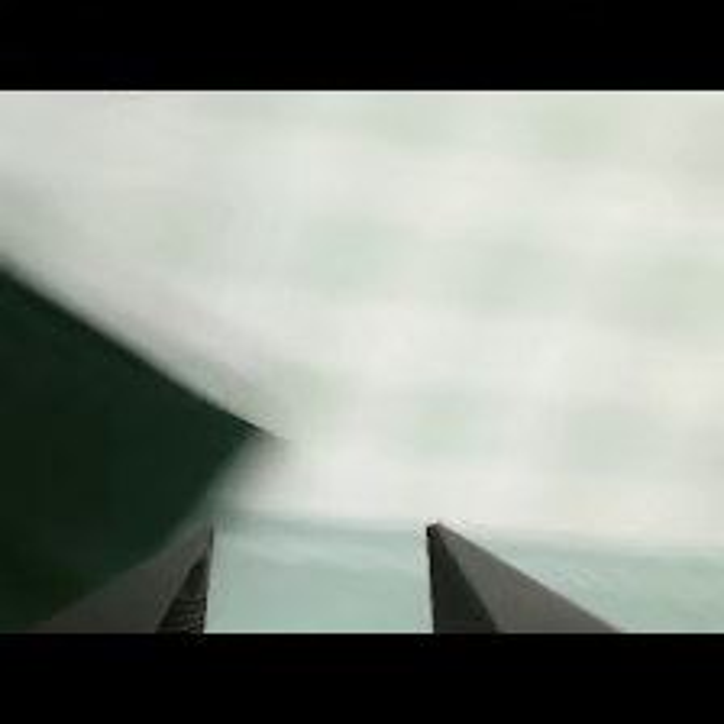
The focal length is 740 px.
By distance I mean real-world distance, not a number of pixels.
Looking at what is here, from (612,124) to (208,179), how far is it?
0.195 meters

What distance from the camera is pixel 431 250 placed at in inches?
14.24

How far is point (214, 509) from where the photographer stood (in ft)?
1.226

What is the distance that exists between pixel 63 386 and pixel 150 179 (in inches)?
4.37

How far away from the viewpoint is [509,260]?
0.362m

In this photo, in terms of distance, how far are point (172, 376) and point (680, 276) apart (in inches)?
9.94

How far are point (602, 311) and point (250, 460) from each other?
0.189 metres

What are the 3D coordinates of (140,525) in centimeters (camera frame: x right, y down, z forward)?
(-8.8, 6.2, 37.4)

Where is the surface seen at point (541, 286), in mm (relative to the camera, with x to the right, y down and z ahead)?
(111, -57, 363)

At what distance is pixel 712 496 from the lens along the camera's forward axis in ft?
1.251

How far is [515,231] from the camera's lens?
360mm

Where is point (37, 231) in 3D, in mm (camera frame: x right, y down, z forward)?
(-137, -85, 367)

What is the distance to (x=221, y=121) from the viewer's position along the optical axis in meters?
0.361

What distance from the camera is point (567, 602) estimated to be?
0.477 feet

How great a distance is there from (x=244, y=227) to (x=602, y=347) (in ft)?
0.612

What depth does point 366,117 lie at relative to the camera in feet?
1.170

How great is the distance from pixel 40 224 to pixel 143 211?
0.171 ft

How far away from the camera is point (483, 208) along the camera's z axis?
359 millimetres
